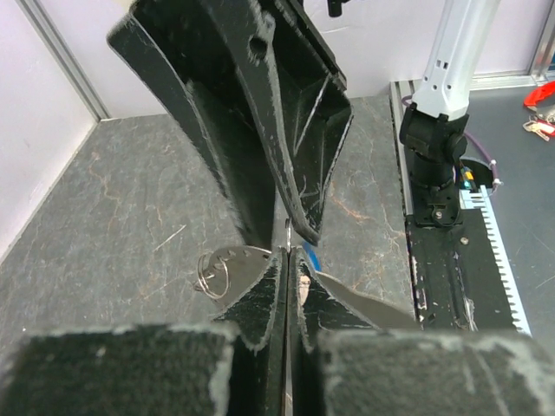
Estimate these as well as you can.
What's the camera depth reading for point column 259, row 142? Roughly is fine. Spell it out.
Eight inches.
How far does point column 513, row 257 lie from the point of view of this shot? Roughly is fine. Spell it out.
Twenty inches.
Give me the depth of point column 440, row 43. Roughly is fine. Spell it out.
Eighteen inches.
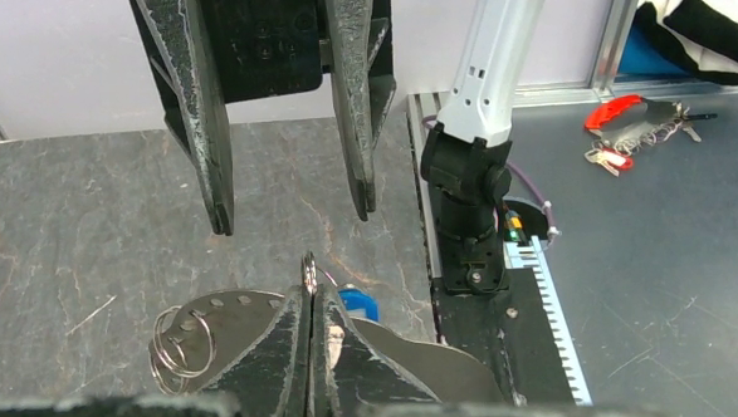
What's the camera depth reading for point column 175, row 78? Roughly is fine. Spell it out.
Six inches.
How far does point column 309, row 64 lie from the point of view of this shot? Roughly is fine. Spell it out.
Eight inches.
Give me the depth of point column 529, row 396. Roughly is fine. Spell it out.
Twenty inches.
